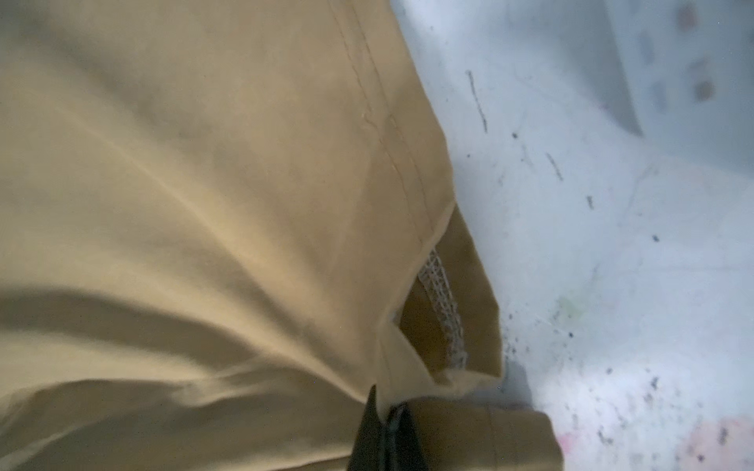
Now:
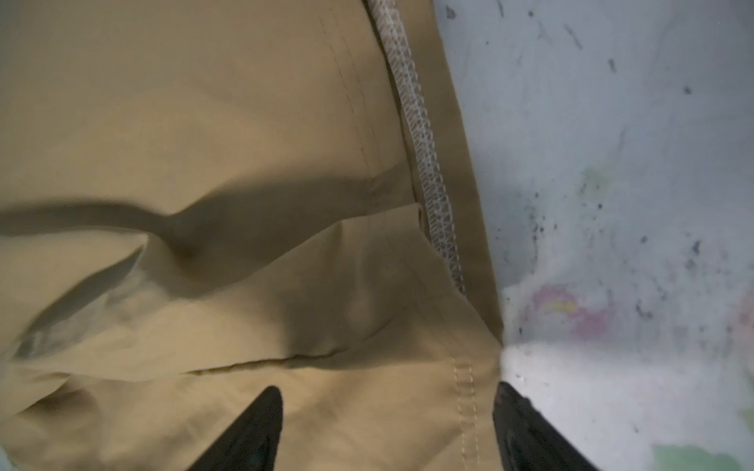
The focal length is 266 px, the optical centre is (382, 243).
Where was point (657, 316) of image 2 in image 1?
[617, 442]
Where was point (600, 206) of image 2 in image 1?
[571, 335]
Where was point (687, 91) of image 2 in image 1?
[655, 238]
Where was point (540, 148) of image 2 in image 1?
[517, 271]
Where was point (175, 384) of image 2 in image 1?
out of view
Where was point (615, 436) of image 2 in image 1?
out of view
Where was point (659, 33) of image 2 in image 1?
[633, 180]
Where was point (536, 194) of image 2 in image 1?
[510, 316]
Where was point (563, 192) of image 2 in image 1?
[537, 317]
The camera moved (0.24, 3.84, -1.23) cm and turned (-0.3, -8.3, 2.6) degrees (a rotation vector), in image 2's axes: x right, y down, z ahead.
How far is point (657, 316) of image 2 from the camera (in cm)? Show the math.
Same point in image 1: (617, 442)
Lens distortion: small, but non-square pixels can throw off triangulation
Estimated depth ≈ 9.5 cm
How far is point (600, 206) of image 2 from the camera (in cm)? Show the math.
Same point in image 1: (571, 335)
Lens distortion: small
With the camera's turn undone = (571, 335) rotated by (0.3, 8.3, -2.6) degrees = (640, 334)
Disparity in y = 334 − 206 = 128 px
Pixels from centre = 334 − 243 = 91 px
Depth = (focal length × move down − pixels from centre × move ahead) / disparity = (266 × 3.84 − 91 × (-1.23)) / 128 = (1021.44 − (-111.93)) / 128 = 1133.37 / 128 = 8.9 cm
